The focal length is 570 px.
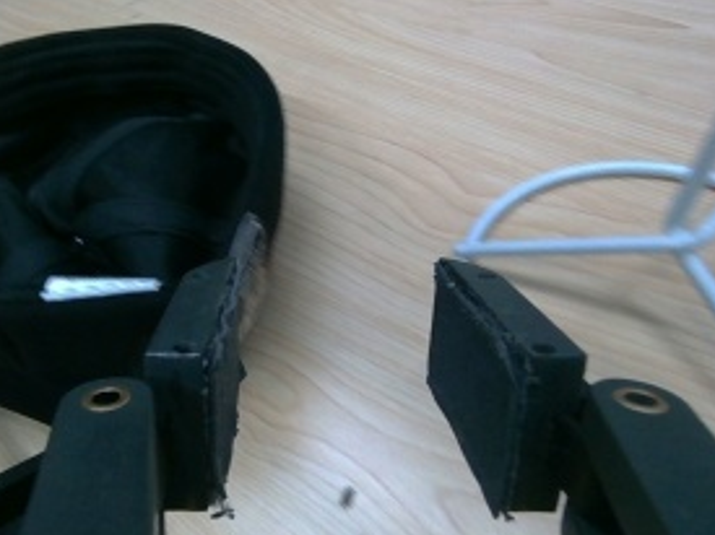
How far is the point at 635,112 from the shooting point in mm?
270

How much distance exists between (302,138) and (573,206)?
0.127 meters

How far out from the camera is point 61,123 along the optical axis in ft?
0.843

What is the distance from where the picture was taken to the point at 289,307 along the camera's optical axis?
0.708 ft

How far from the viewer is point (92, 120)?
258mm

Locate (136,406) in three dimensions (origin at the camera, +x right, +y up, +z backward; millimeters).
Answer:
(-27, -17, -65)

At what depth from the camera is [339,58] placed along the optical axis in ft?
1.057

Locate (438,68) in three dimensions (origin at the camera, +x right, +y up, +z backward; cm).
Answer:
(4.2, 10.5, -30.6)

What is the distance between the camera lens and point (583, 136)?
0.263 meters

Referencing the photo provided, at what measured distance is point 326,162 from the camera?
0.267 m

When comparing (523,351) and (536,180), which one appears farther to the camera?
(536,180)

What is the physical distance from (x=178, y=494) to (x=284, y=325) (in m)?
0.139

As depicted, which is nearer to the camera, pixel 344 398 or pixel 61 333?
pixel 61 333

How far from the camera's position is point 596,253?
220mm

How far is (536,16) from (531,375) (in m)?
0.308

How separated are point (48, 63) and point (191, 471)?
24.2 centimetres

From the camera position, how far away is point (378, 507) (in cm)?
16.8

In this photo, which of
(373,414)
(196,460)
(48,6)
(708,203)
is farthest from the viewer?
(48,6)

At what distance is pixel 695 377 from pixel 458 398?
130mm

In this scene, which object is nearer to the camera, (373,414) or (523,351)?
(523,351)

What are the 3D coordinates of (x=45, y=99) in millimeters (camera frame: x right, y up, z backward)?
(-146, 79, -248)

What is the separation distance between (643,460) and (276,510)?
13.1 centimetres

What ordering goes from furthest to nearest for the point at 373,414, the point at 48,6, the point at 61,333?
the point at 48,6
the point at 373,414
the point at 61,333
